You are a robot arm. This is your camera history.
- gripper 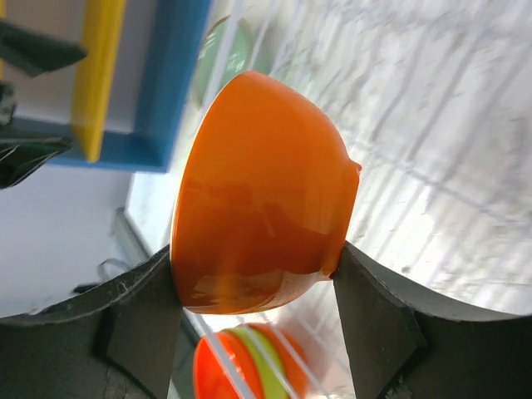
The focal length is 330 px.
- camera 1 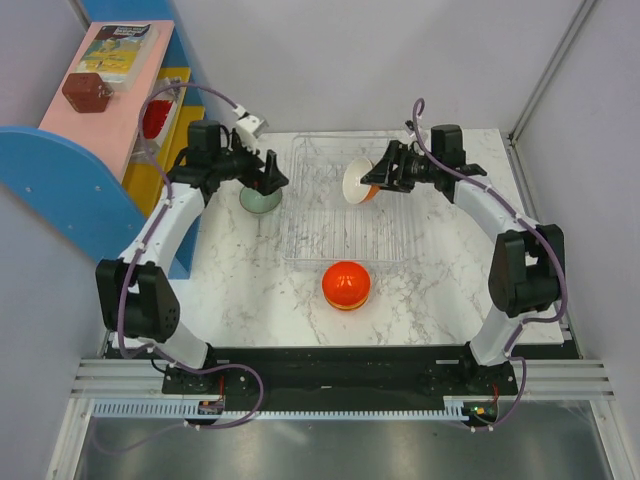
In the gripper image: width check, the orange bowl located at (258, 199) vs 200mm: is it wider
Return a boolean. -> false
